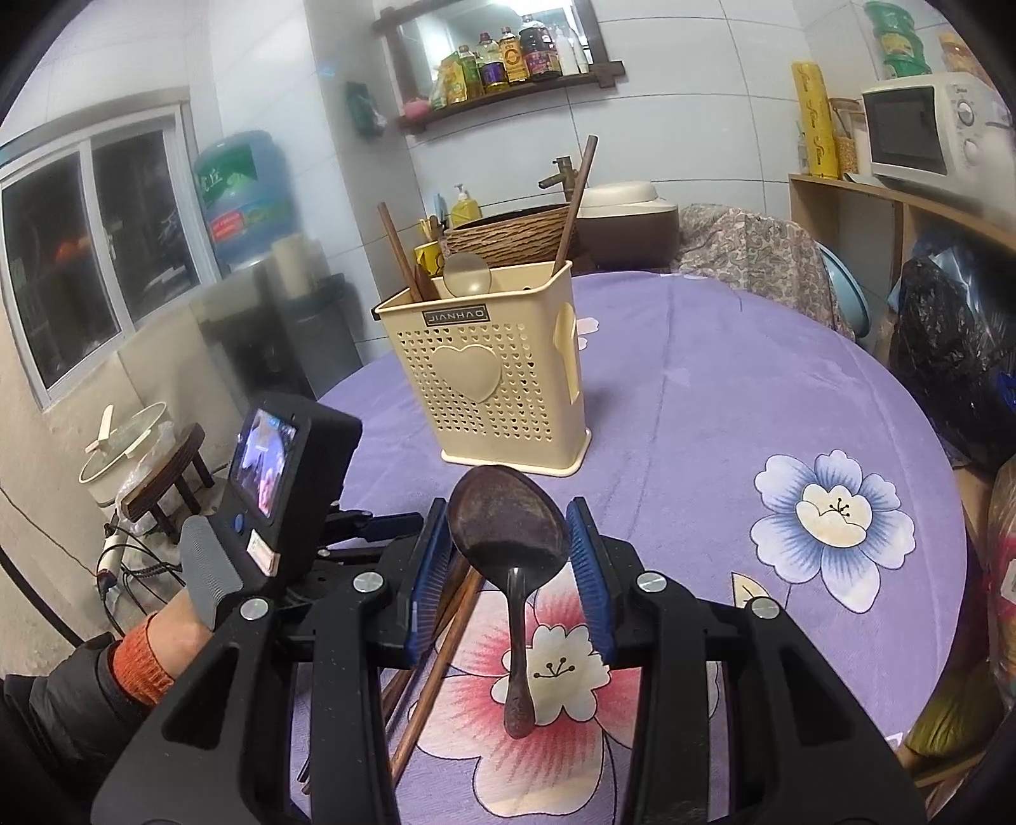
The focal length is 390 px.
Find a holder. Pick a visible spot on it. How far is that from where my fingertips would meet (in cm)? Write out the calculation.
Where the fingertips would meet: at (512, 517), depth ≈ 12.9 cm
Holder: at (489, 375), depth ≈ 27.7 cm
Forward = object depth - fingertip depth = 27.7 - 12.9 = 14.8 cm
Right of the fingertips ≈ -1.5 cm
Down from the fingertips ≈ -6.1 cm
Straight-line distance = sqrt(forward^2 + right^2 + down^2) = sqrt(14.8^2 + (-1.5)^2 + (-6.1)^2) = 16.1 cm
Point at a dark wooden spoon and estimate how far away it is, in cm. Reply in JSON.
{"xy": [508, 540], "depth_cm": 10.2}
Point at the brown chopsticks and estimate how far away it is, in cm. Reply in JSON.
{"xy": [451, 639], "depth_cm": 20.2}
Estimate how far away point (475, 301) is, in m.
0.242
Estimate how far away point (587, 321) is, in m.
0.555
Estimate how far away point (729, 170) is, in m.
0.919
